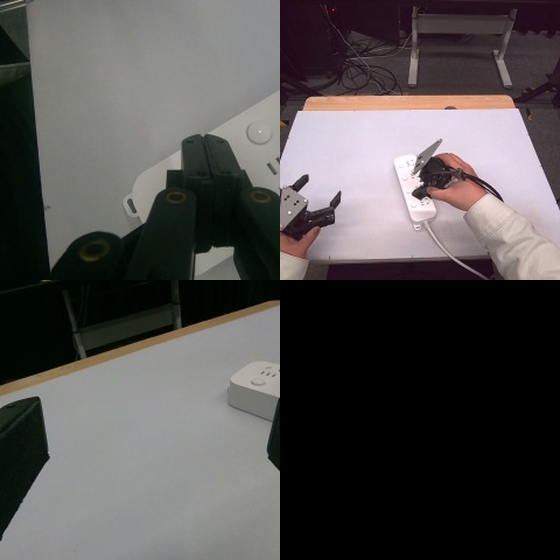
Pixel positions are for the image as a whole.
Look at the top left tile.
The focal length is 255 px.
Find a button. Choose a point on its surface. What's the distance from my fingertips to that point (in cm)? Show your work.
Where the fingertips would meet: pixel (195, 154), depth ≈ 11.2 cm
Button: pixel (258, 131), depth ≈ 15.7 cm
Ahead = object depth - fingertip depth = 15.7 - 11.2 = 4.5 cm
Right of the fingertips ≈ 4.2 cm
Down from the fingertips ≈ -1.2 cm
Total distance = √(ahead² + right² + down²) = √(4.5² + 4.2² + (-1.2)²) = 6.3 cm
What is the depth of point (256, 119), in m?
0.161
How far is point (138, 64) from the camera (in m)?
0.216
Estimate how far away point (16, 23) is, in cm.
111.0
